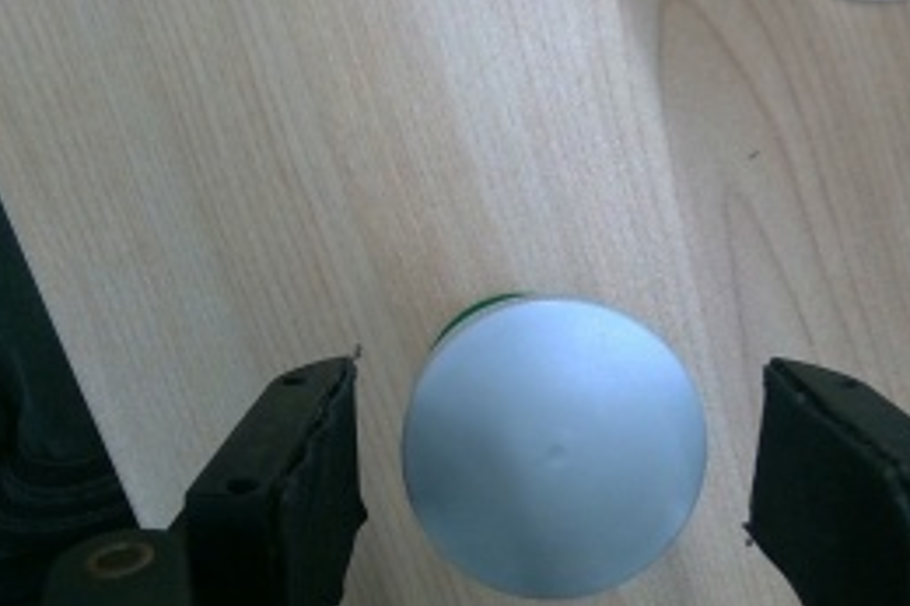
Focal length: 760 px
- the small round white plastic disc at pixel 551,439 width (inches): 1.5
